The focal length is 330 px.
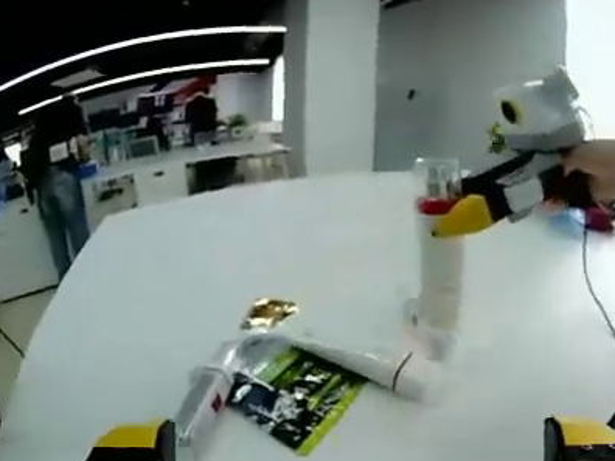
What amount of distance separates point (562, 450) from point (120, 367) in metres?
0.412

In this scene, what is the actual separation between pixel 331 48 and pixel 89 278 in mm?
2672

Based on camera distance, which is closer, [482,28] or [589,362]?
[589,362]

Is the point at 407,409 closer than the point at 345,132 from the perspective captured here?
Yes

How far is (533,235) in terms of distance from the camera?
67.2cm

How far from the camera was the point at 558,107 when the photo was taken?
0.209 m

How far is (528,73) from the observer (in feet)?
6.255

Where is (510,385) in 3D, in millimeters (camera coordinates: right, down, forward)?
(207, 155, 263)

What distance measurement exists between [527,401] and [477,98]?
2813 mm

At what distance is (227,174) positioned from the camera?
3.164m

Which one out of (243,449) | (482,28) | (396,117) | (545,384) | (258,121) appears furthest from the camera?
(258,121)

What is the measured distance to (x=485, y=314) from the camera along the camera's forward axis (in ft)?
1.266

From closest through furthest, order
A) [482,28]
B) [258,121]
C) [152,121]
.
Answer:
[482,28] < [152,121] < [258,121]

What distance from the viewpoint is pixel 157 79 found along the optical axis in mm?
4742

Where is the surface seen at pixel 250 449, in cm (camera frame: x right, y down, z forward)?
(-5.3, 17.8, 22.7)

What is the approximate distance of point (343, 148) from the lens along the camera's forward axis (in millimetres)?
2960

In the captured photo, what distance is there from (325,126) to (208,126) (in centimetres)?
183.7

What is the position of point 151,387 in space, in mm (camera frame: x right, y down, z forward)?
(-174, 158, 295)

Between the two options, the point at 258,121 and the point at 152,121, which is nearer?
the point at 152,121

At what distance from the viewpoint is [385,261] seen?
55.1cm

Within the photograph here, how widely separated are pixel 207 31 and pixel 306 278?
474.3 cm

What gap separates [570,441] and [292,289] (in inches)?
16.92

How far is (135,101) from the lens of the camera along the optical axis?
4.240m
